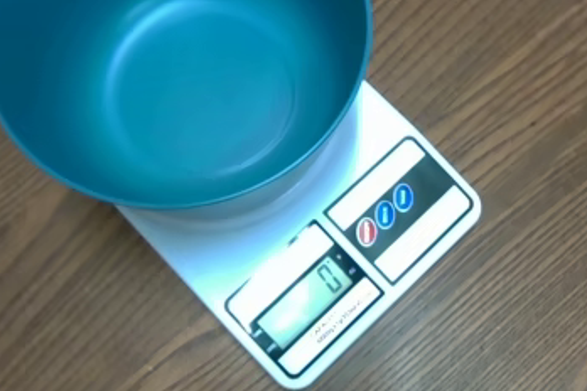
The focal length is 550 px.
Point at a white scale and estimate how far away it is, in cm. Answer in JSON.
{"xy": [299, 268], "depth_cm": 29.6}
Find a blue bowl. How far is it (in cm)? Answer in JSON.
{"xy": [174, 58], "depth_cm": 29.7}
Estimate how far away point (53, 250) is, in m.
0.32
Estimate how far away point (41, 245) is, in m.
0.32
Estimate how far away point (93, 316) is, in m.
0.31
